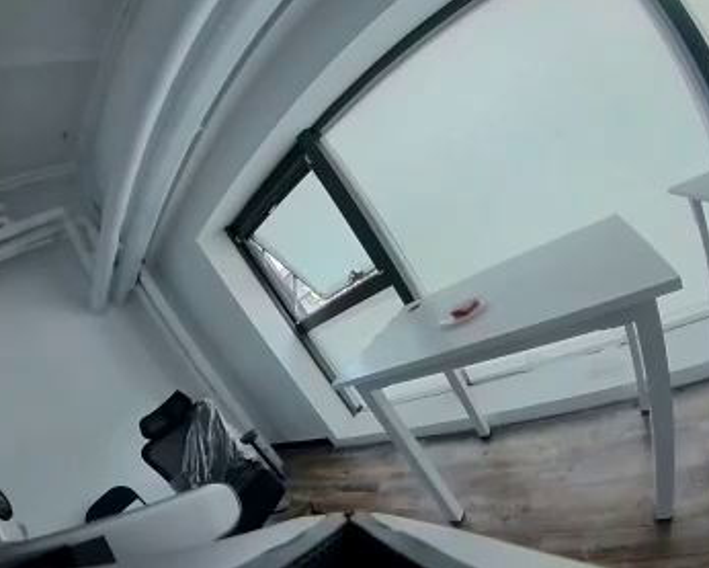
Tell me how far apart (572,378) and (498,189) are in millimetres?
912

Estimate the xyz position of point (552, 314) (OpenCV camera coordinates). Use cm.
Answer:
(37.2, 4.4, 53.0)

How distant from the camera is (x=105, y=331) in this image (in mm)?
2080

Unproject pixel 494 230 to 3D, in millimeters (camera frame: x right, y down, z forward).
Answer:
(639, -260, 1386)

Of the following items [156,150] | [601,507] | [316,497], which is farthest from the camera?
[316,497]

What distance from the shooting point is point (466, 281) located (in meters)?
1.112

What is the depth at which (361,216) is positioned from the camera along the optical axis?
1601 millimetres

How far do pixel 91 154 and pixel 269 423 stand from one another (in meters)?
2.688

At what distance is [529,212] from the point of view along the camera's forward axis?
1.279 metres

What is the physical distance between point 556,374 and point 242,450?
1.662 m

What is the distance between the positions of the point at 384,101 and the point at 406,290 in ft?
3.039

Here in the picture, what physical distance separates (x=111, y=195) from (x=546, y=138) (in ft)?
6.351

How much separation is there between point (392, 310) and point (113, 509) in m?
2.267

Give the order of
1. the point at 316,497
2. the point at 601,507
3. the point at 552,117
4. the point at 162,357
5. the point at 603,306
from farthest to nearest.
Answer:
1. the point at 162,357
2. the point at 316,497
3. the point at 552,117
4. the point at 601,507
5. the point at 603,306

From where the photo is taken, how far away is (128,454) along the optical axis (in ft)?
5.826

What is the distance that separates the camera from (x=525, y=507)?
2.695 feet

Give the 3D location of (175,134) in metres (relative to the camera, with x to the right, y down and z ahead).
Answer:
(-0.756, -0.679, 1.217)

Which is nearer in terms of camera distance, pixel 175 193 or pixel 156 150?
pixel 156 150

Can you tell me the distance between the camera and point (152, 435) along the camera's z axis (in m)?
1.366

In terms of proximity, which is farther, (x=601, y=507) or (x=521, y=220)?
(x=521, y=220)

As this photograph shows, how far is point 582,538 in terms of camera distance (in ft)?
1.966

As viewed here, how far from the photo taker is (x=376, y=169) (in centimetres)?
156.6
